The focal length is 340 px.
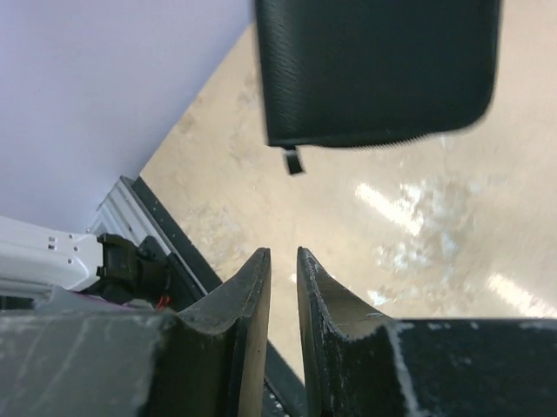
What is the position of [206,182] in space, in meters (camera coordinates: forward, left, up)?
(0.618, 0.142, 0.058)

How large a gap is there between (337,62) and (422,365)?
0.479ft

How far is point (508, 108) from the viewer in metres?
0.40

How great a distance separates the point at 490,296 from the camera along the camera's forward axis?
35.2cm

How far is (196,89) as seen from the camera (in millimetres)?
738

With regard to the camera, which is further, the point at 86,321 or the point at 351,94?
the point at 351,94

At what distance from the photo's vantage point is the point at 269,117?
16.4cm

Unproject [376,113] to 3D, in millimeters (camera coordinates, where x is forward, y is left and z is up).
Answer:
(157, -42, 46)

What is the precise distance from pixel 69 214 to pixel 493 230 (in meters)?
0.78

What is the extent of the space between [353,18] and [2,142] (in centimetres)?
67.0

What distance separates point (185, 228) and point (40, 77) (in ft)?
1.13

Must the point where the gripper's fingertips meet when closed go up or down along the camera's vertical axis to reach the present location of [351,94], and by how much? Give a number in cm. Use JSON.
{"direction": "up", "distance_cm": 7.2}

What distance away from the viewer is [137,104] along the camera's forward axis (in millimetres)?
682

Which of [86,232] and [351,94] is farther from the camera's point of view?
[86,232]

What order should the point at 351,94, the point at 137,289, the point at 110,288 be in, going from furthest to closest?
the point at 137,289, the point at 110,288, the point at 351,94

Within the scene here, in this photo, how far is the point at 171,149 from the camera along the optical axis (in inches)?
27.68

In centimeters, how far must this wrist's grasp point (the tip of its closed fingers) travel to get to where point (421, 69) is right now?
10.2

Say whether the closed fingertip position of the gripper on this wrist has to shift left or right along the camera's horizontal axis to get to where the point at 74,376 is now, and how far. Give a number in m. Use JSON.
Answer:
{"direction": "left", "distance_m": 0.017}

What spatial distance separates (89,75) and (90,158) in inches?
6.49

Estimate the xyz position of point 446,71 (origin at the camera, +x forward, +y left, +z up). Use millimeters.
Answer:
(150, -71, 63)

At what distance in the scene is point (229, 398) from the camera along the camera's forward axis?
61 mm

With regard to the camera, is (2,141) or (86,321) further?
(2,141)

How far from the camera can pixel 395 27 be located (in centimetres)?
14.6

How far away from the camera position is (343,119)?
159 mm

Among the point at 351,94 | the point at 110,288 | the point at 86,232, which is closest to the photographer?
the point at 351,94

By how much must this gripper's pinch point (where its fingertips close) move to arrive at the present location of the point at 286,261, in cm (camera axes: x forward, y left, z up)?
(33.6, -0.3, -5.0)

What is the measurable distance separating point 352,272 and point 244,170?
0.851ft
